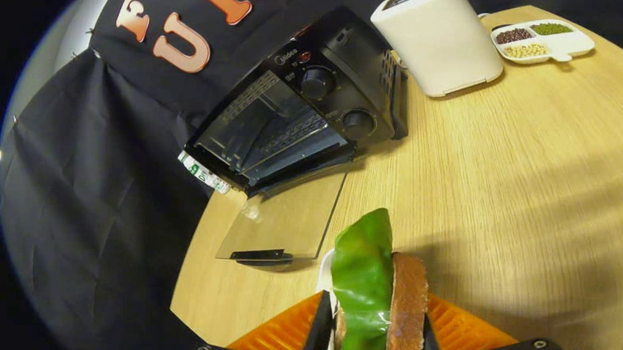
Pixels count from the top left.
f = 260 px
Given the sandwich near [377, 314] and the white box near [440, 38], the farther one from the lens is the white box.
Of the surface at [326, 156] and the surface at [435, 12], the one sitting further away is the surface at [326, 156].
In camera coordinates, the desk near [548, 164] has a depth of 148 mm.
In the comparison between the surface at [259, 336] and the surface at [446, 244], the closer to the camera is the surface at [259, 336].
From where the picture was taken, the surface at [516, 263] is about 131 mm away.
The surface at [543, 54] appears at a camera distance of 187 mm.
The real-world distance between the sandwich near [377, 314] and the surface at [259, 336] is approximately 55 mm.
